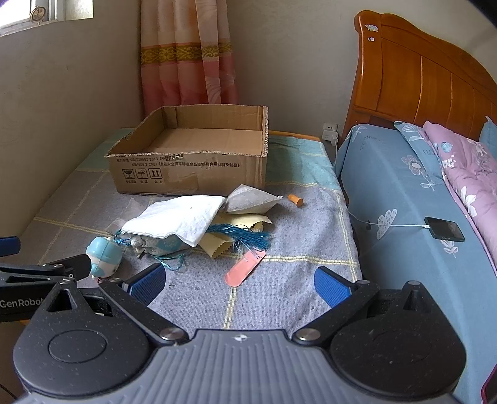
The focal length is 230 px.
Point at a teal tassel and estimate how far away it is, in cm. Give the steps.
Location: (252, 240)
Edge pixels: (236, 247), (240, 227)
Size in the image = sqrt((240 - 236)**2 + (247 - 227)**2) = 20 px
True size ~ 2.7 cm
Distance = focal length * true size / size in the image = 230 * 2.7 / 20 = 31.1 cm
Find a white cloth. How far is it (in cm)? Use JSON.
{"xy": [183, 216], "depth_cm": 26.2}
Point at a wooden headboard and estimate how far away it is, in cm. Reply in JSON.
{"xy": [411, 76], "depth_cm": 76.6}
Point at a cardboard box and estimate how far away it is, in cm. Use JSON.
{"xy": [220, 135], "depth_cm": 50.1}
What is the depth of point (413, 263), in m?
0.49
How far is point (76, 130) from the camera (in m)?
0.43
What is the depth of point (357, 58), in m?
0.89
